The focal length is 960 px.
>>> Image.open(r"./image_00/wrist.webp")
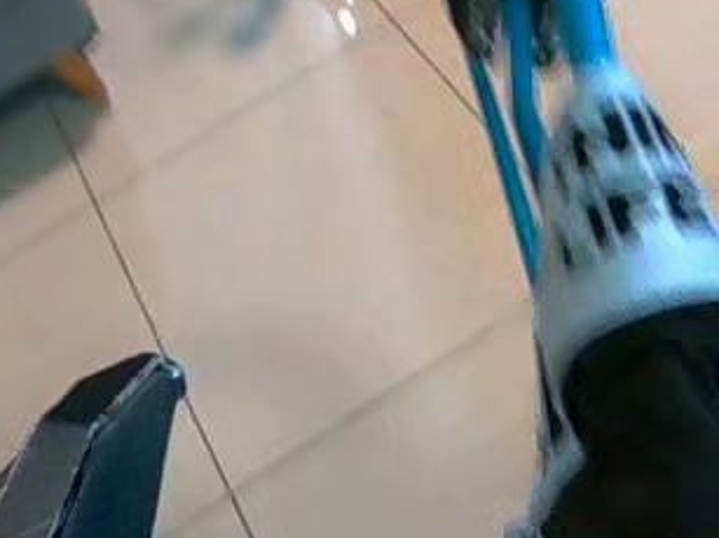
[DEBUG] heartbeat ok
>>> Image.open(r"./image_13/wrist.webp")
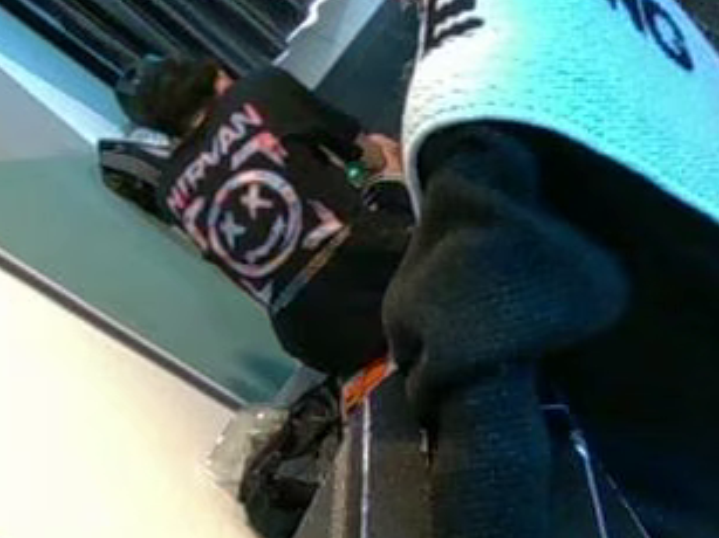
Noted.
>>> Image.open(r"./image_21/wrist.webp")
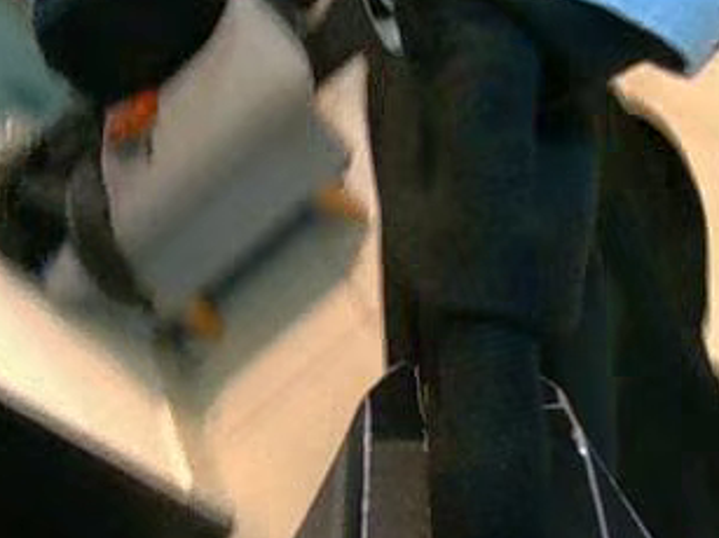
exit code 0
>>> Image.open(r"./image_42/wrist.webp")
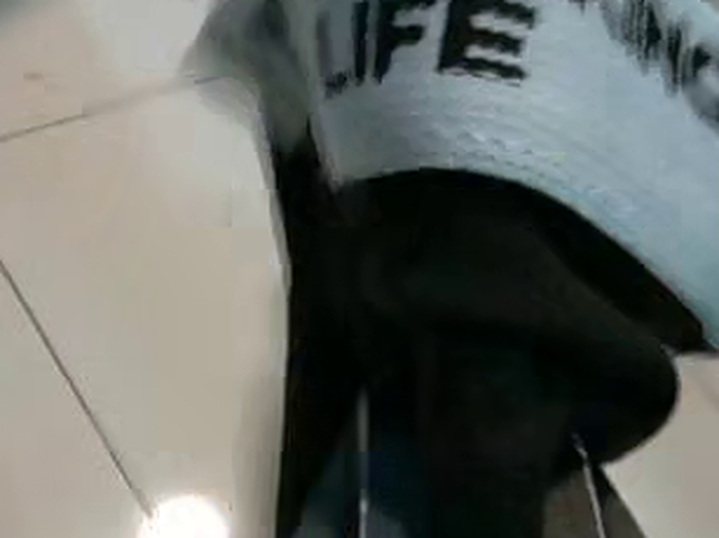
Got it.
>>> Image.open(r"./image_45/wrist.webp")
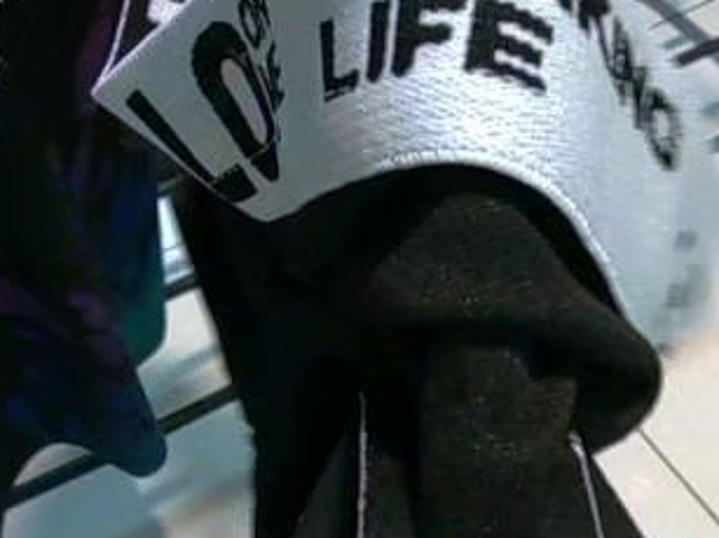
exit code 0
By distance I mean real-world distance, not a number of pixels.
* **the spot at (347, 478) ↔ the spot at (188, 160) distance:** 6 cm
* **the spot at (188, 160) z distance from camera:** 13 cm
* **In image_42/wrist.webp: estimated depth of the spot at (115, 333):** 90 cm
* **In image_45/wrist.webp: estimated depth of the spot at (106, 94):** 14 cm
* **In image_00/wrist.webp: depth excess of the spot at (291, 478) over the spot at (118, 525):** 105 cm
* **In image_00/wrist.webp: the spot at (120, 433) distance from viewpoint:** 9 cm
